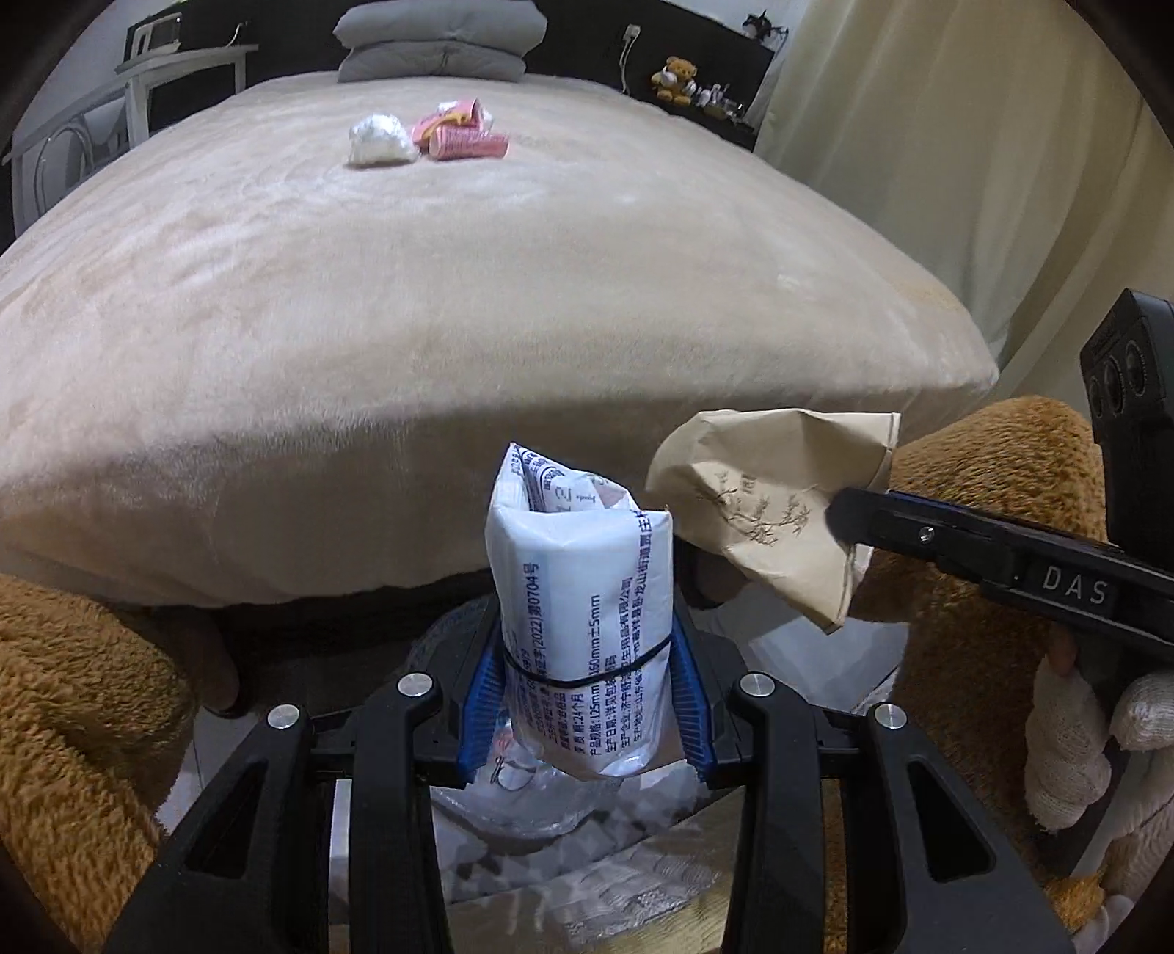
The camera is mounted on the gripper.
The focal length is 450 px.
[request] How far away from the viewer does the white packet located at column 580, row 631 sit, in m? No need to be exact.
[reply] 0.08 m
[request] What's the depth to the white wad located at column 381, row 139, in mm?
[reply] 245 mm
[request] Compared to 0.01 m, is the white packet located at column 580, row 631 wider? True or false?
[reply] True
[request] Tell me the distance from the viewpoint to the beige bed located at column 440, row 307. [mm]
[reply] 186 mm
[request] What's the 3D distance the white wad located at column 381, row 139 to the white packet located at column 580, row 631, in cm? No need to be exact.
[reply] 38 cm
